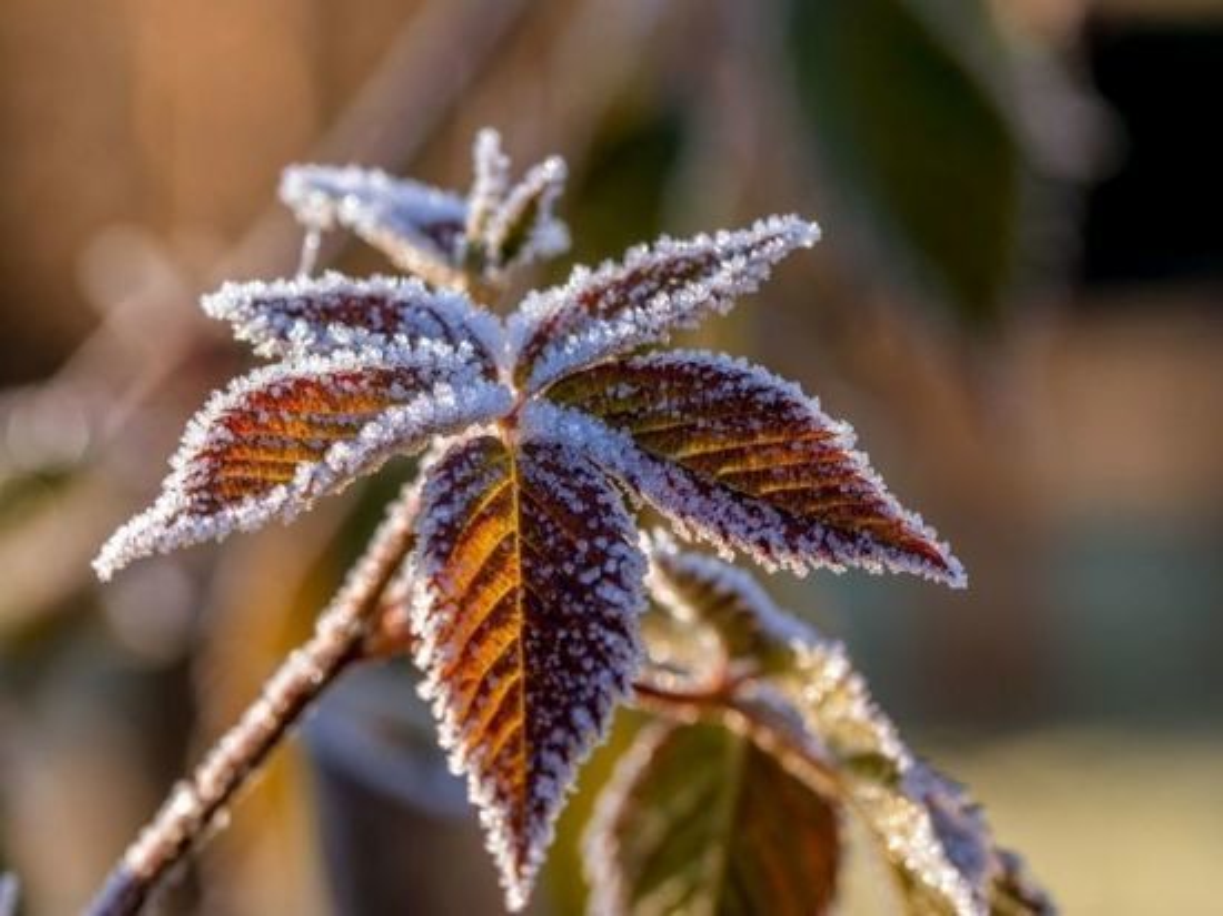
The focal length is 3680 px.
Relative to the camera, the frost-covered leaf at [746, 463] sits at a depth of 0.395 metres.
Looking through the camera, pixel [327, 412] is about 0.395 metres away.
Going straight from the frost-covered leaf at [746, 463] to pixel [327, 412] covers 0.045 metres.
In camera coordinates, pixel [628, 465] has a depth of 0.399 metres.
